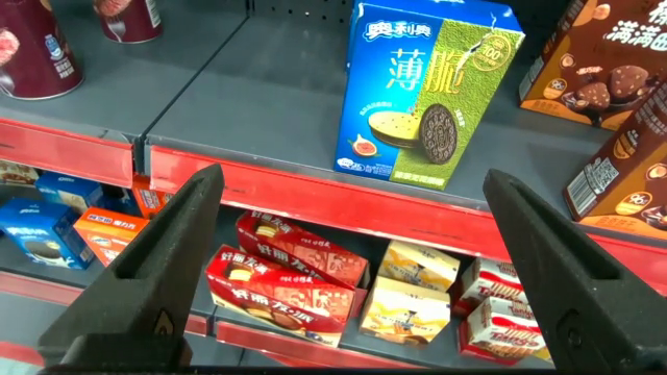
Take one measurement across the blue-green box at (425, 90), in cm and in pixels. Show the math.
True span ~ 8.9 cm
Endpoints: (347, 82), (492, 98)
Span in the image = sqrt((492 - 347)**2 + (98 - 82)**2) = 146 px
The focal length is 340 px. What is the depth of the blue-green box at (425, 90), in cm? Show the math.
Depth = focal length * true span / span in the image = 340 * 8.9 / 146 = 20.7 cm
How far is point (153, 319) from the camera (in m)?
0.071
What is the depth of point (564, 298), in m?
0.079
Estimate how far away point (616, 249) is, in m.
0.252
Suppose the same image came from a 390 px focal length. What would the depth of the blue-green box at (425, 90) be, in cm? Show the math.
Depth = focal length * true span / span in the image = 390 * 8.9 / 146 = 23.8 cm
